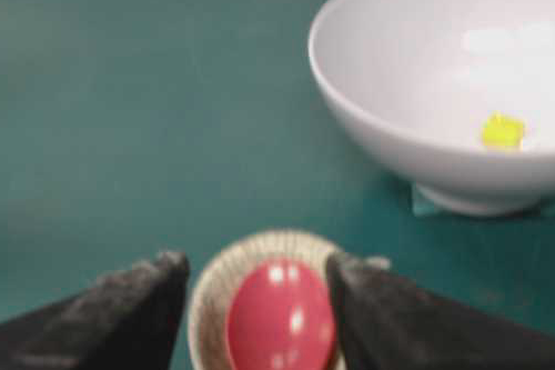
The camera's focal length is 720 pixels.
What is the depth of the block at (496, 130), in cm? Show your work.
Real span ≈ 1.8 cm
Edges: (481, 128), (523, 135)
Span in the image = sqrt((523 - 481)^2 + (135 - 128)^2) = 43 px
Distance from the camera = focal length * real span / span in the image = 720 * 1.8 / 43 = 30.1 cm
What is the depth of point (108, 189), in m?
0.347
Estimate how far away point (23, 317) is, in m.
0.107
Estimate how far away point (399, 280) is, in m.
0.128
